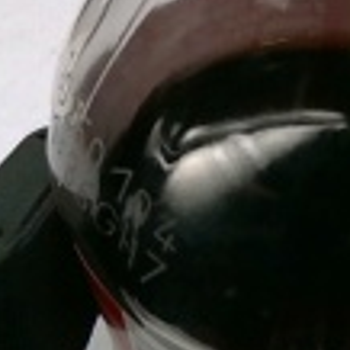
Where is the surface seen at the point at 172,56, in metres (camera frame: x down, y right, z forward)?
(-0.012, 0.000, 0.068)

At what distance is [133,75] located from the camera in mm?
71

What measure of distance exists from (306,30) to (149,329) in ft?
0.108

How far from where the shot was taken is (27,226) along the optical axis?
3.22 inches

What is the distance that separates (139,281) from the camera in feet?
0.229

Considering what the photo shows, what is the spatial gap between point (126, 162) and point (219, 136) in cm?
1.1

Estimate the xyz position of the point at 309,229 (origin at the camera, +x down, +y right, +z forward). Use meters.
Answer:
(0.005, 0.012, 0.062)

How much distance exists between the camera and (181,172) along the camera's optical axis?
2.64 inches

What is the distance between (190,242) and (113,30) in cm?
2.3

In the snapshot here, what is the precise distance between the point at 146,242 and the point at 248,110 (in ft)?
0.054

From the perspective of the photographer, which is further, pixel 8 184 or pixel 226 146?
pixel 8 184

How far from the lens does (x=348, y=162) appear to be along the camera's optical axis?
6.2cm

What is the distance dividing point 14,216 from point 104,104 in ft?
0.061

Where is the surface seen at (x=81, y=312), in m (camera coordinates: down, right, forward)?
(0.018, -0.012, 0.094)

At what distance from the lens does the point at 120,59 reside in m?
0.072

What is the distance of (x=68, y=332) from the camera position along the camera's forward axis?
0.090 metres

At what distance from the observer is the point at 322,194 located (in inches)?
2.45

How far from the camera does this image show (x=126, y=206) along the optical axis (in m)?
0.071
